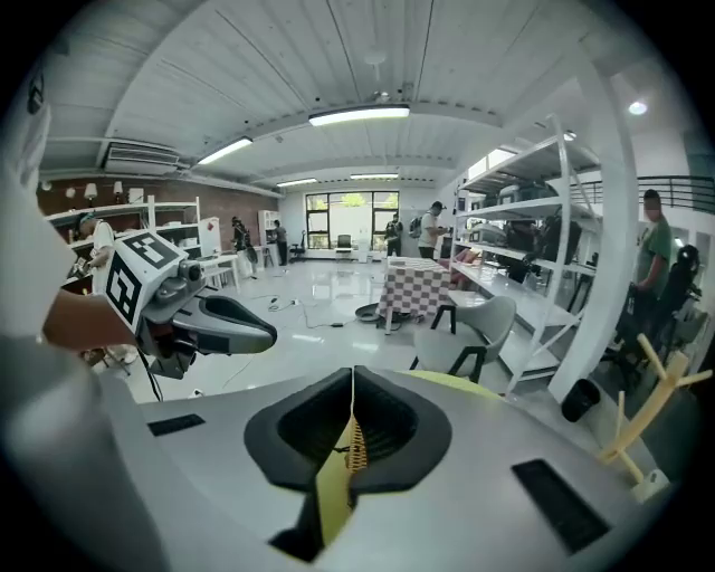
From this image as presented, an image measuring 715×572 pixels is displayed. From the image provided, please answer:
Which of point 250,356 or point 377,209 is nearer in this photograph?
point 250,356

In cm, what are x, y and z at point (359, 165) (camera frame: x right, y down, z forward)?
(8.4, -266.8, 342.9)

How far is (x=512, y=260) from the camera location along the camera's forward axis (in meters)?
2.080

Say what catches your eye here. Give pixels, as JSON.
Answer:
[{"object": "box", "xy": [349, 449]}]

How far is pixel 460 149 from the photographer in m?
2.488

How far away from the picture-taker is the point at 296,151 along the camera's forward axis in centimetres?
292.2

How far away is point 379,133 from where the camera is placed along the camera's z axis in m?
2.375

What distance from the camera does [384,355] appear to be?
4.991ft

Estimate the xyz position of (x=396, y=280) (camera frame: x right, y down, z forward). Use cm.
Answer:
(39.3, -1.3, 161.4)

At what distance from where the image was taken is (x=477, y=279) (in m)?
1.730

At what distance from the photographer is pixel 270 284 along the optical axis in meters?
3.446

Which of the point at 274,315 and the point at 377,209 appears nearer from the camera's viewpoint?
the point at 274,315

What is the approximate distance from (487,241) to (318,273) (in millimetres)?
3686

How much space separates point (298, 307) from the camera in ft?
8.111

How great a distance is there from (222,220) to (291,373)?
4380mm

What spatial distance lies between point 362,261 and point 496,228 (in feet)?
13.789

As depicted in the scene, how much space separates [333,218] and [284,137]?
292.3 cm
